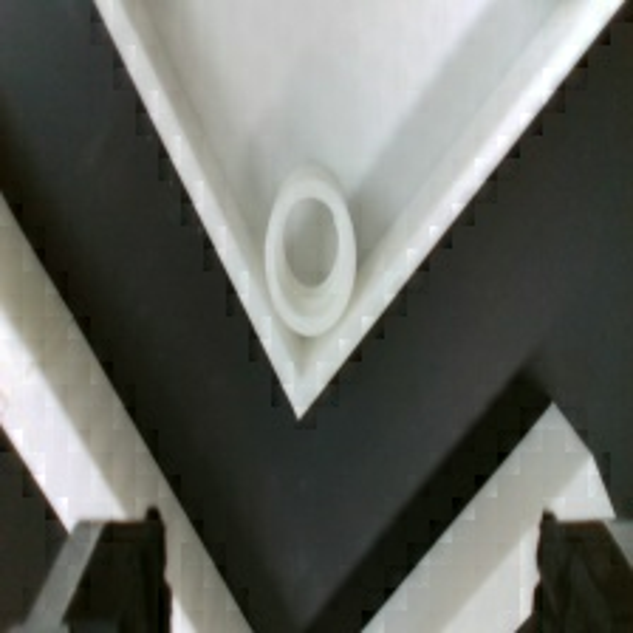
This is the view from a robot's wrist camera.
Depth estimate for the round socket @ (x=309, y=247), please. Answer in a sentence.
=> The round socket @ (x=309, y=247) sits 185 mm from the camera.
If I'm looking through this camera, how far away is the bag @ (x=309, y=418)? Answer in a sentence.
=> This photo doesn't show any bag.
